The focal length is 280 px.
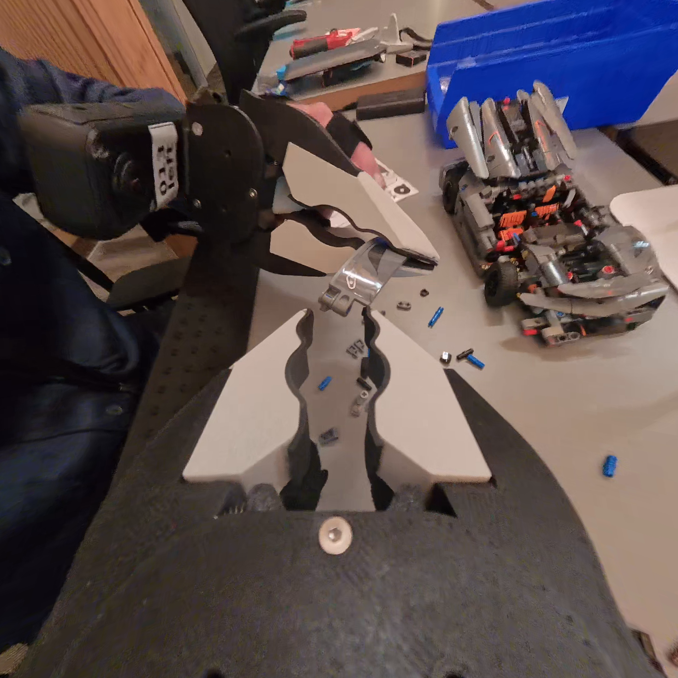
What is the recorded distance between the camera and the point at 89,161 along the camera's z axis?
10.0 cm

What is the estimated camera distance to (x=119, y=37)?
46.7 centimetres

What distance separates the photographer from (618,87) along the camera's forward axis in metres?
0.373

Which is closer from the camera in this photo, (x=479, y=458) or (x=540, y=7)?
(x=479, y=458)

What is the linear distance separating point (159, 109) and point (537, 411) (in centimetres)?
32.3

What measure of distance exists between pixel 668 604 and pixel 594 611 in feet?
0.734

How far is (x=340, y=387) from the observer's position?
275 millimetres

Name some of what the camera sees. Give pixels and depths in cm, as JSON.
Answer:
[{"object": "panel", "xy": [363, 275], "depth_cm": 14.7}, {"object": "grey table", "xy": [532, 422], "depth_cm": 22.9}, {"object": "blue bin", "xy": [550, 55], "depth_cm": 34.7}, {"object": "part-built grey Lego car", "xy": [550, 238], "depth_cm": 26.7}]

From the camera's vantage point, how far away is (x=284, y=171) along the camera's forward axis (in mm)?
158

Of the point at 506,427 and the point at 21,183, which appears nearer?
the point at 506,427

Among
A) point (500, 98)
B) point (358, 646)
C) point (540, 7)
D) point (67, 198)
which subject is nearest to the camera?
point (358, 646)

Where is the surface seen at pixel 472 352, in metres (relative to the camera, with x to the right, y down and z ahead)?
(0.125, 0.013, 0.267)

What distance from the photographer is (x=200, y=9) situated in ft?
2.974

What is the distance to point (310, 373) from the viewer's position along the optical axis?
28.8 cm

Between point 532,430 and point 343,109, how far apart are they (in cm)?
68.5

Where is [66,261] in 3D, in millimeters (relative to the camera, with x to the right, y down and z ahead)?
(-270, -76, 282)

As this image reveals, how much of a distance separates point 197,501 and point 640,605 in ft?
0.865

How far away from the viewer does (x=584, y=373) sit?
0.241 meters
